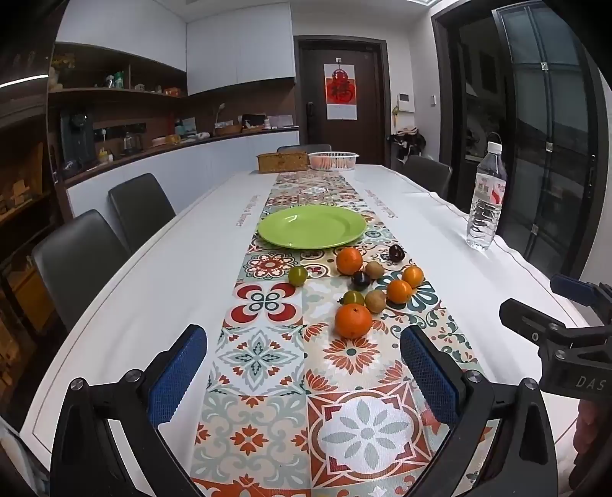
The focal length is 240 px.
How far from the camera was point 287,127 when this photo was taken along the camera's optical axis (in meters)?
1.937

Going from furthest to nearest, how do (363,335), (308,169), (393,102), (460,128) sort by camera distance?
(393,102)
(460,128)
(308,169)
(363,335)

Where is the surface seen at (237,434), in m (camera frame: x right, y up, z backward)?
(-0.057, -0.150, -0.155)

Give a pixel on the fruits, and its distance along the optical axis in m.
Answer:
[367, 283], 0.307 m

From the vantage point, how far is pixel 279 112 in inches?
78.89

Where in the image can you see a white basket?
(333, 159)

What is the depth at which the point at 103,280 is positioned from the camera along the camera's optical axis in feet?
1.970

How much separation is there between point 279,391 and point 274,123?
2.354m

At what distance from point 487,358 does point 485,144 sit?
10.229 ft

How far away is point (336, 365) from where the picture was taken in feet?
0.715

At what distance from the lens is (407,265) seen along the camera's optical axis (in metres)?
0.362

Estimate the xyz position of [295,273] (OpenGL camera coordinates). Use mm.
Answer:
(-10, -19, -325)

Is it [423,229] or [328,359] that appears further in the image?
[423,229]

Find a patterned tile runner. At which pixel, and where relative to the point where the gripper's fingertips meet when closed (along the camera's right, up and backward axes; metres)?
[267,359], offset (-0.037, -0.070, -0.098)

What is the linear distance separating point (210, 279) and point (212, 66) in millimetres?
2205

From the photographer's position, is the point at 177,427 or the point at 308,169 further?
the point at 308,169

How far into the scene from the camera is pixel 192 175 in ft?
5.412

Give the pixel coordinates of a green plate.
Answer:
(312, 226)

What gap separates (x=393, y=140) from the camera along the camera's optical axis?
2.062 m

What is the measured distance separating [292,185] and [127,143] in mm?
1385

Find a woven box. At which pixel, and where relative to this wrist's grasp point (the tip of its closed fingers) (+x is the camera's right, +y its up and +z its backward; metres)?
(282, 161), offset (-0.106, 0.533, -0.994)

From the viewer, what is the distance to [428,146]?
1851mm
